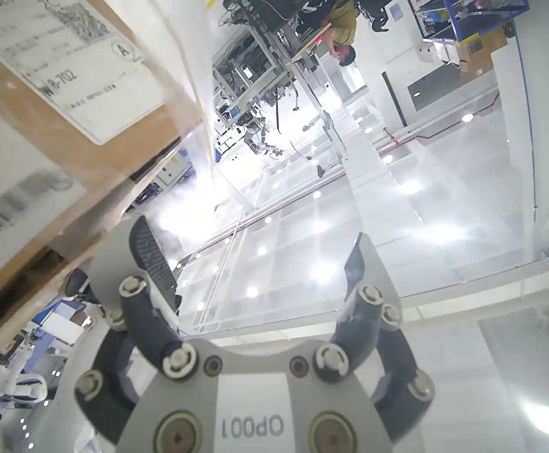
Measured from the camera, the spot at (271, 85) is 3.261 m away.
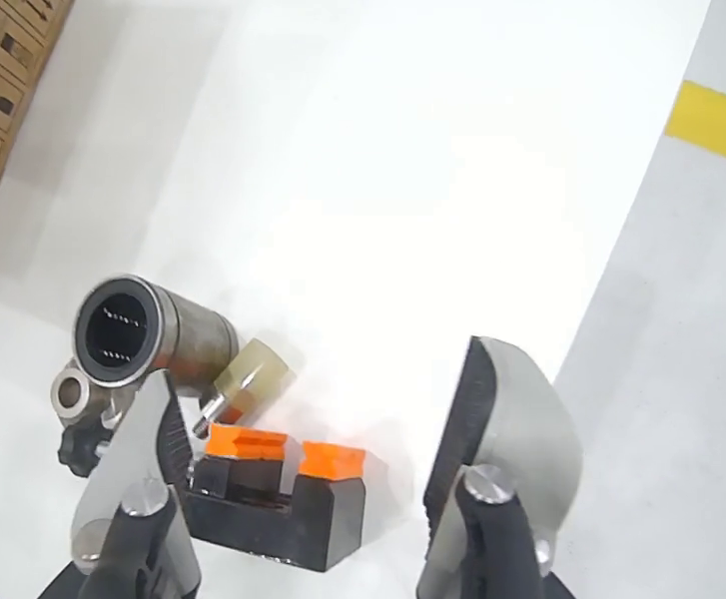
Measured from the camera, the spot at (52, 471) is 0.276 m away.
